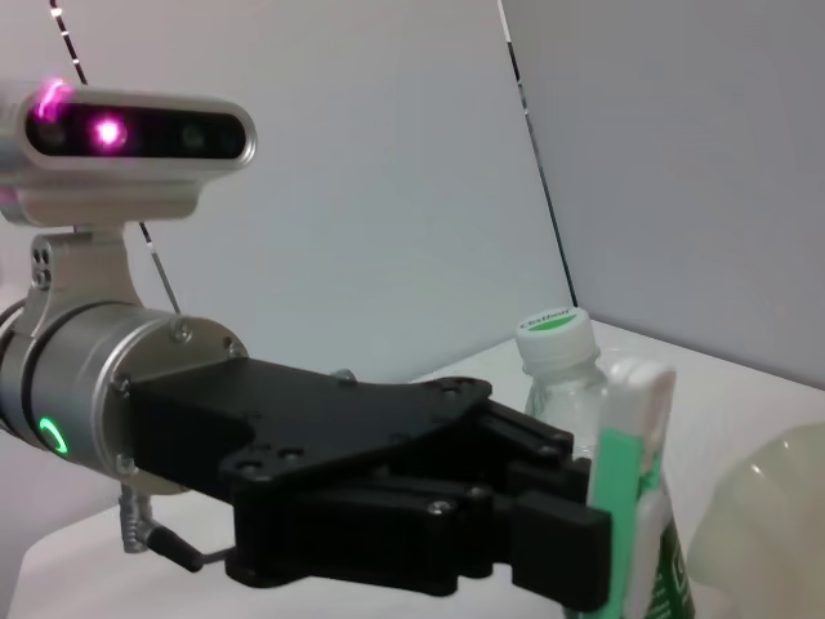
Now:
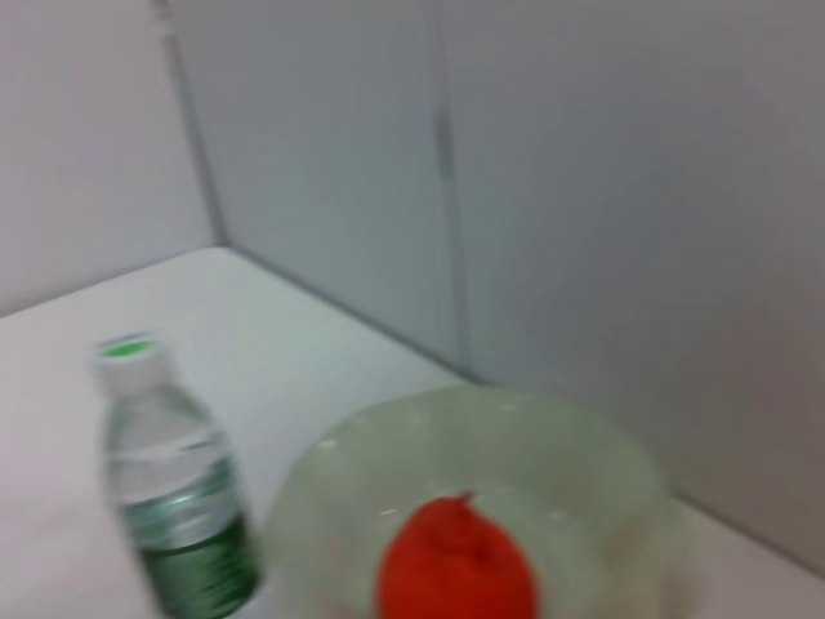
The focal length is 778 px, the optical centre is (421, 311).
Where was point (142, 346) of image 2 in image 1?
[566, 320]
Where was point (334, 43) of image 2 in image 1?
[705, 58]
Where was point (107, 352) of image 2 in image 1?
[531, 328]
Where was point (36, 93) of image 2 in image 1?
[410, 183]
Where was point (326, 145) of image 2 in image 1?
[698, 173]
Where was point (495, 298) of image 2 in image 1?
out of view
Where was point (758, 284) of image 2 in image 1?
out of view
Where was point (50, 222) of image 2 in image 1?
[423, 300]
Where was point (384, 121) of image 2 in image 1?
[773, 124]
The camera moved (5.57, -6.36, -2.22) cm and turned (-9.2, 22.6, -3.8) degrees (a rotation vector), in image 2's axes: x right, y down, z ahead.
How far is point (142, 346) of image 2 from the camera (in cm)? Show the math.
In image 1: (566, 320)
Lens distortion: small
With the camera's turn undone = (566, 320) rotated by (9.2, -22.6, 3.8) degrees = (258, 192)
Disparity in y = 192 − 346 = -154 px
Pixels from centre = 192 − 311 = -119 px
Depth = (focal length × move down − pixels from centre × move ahead) / disparity = (778 × (-6.36) − (-119) × (-2.22)) / (-154) = (-4948.08 − 264.18) / (-154) = -5212.26 / (-154) = 33.8 cm
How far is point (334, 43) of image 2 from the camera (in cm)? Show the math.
In image 1: (705, 58)
Lens distortion: small
With the camera's turn undone = (705, 58) rotated by (9.2, -22.6, 3.8) degrees = (413, -58)
Disparity in y = -58 − 43 = -101 px
Pixels from centre = -58 − 311 = -369 px
Depth = (focal length × move down − pixels from centre × move ahead) / disparity = (778 × (-6.36) − (-369) × (-2.22)) / (-101) = (-4948.08 − 819.18) / (-101) = -5767.26 / (-101) = 57.1 cm
